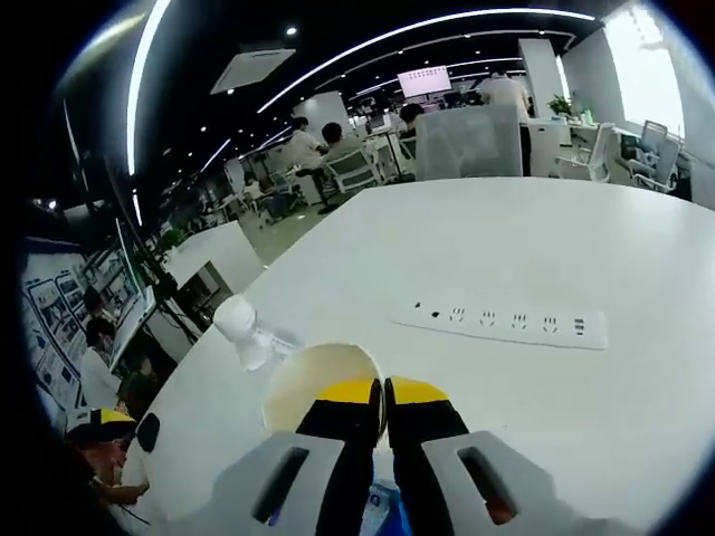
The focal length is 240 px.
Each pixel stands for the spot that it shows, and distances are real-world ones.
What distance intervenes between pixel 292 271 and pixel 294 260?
5.6 centimetres

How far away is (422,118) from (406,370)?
967 mm

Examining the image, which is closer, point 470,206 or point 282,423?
point 282,423

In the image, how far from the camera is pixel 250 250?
1.861 m

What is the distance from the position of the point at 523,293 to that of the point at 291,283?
1.532ft

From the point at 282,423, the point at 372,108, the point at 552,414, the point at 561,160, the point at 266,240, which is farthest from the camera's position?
the point at 266,240

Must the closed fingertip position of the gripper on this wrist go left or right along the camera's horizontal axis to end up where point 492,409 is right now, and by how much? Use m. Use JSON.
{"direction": "right", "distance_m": 0.107}

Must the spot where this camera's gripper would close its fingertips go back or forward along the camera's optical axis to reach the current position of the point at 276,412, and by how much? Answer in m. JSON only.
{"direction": "back", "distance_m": 0.018}

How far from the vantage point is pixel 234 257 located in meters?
1.730

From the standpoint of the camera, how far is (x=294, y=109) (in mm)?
4455

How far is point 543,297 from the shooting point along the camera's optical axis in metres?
0.267

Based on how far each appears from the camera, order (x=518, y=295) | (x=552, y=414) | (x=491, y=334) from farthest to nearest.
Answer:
(x=518, y=295) > (x=491, y=334) > (x=552, y=414)

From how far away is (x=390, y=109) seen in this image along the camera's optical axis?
290.5cm

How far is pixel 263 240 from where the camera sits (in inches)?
136.69

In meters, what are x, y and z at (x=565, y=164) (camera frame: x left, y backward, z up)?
(-1.386, -1.165, 0.784)

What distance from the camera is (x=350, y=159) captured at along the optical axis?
240.5cm

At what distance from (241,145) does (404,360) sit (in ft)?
21.510

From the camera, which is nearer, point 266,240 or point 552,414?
point 552,414

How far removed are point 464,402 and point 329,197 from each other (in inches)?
151.33

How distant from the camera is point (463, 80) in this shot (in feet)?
11.119

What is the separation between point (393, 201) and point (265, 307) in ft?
1.648

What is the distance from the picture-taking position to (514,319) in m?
0.262

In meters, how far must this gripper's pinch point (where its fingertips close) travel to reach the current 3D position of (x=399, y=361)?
0.160

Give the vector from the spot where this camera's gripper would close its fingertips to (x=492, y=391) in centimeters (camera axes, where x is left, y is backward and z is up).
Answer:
(-11.1, -7.6, -7.0)

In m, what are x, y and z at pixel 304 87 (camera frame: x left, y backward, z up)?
(1.642, -4.042, 4.269)

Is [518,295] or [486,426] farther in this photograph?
[518,295]

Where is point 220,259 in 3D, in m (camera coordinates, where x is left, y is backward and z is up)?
(1.266, -1.634, 0.103)
